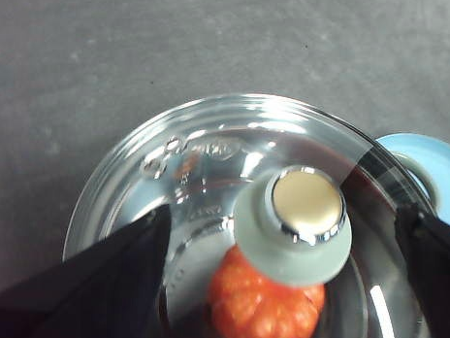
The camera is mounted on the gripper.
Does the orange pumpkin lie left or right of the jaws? left
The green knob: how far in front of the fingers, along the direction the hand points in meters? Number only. 0.082
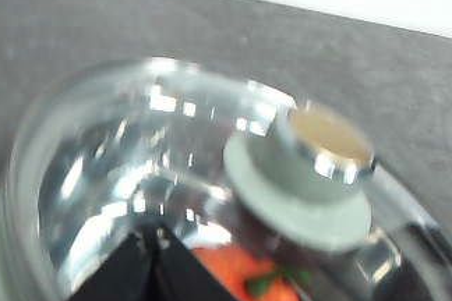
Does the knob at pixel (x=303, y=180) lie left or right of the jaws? right
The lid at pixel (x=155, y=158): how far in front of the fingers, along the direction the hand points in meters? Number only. 0.222
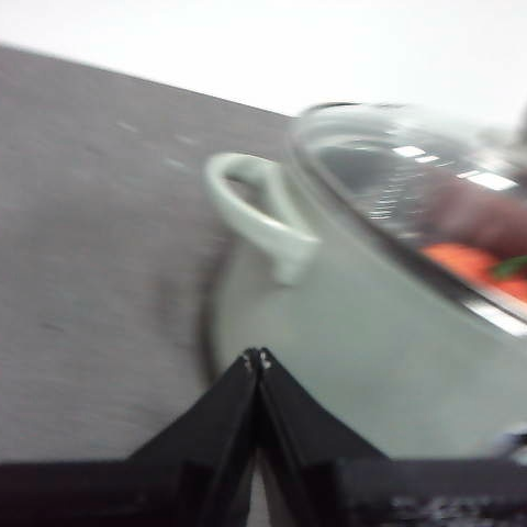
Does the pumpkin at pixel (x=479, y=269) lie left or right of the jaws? right
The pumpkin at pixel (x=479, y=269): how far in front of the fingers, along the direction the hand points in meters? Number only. 0.145
